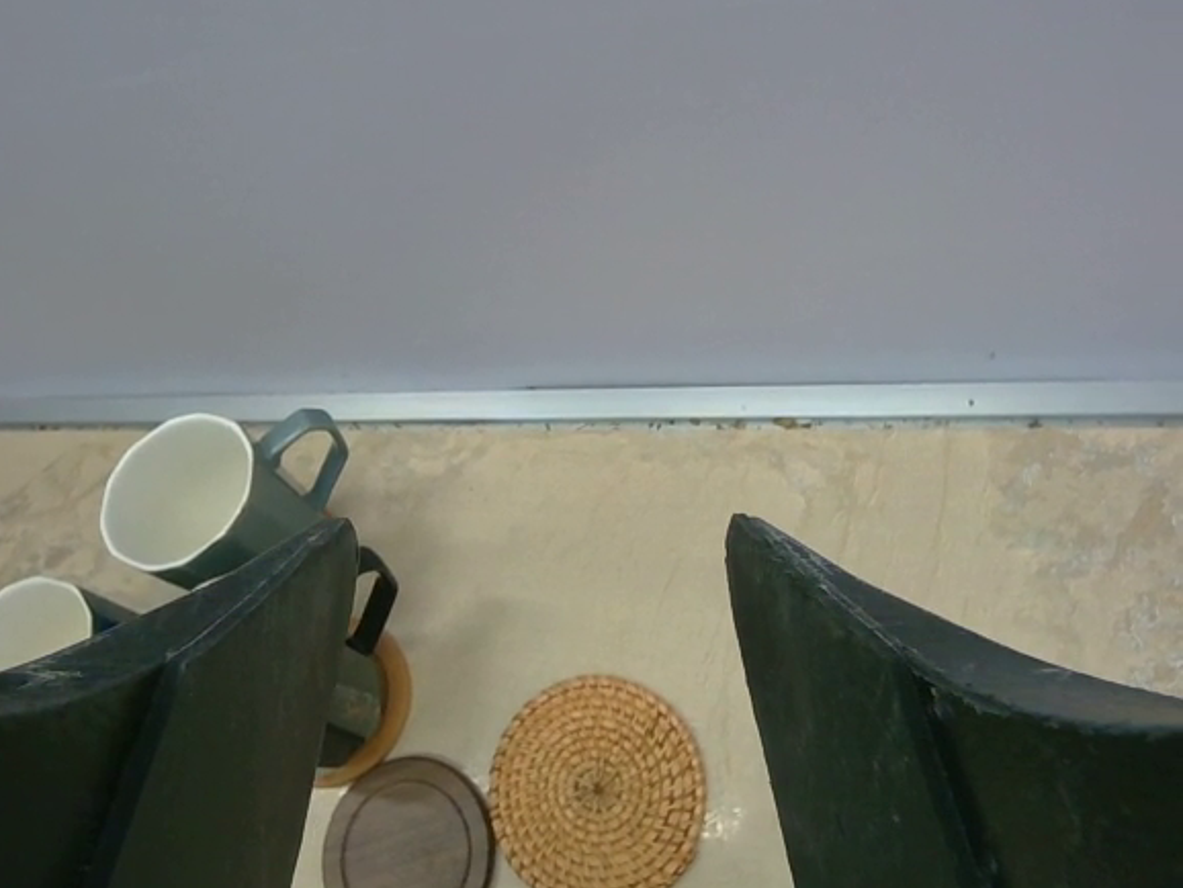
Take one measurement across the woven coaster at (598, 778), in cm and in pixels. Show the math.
Actual size ≈ 10.5 cm
Opposite edges: (492, 793), (705, 793)
Apparent size = 705 - 492 = 213 px
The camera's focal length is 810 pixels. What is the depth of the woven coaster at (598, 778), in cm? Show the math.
Depth = focal length × actual size / apparent size = 810 × 10.5 / 213 = 39.9 cm
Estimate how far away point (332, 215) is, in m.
0.404
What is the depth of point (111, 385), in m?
0.604
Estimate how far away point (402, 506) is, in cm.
49.4
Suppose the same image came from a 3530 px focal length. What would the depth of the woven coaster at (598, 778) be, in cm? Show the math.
Depth = focal length × actual size / apparent size = 3530 × 10.5 / 213 = 174.0 cm
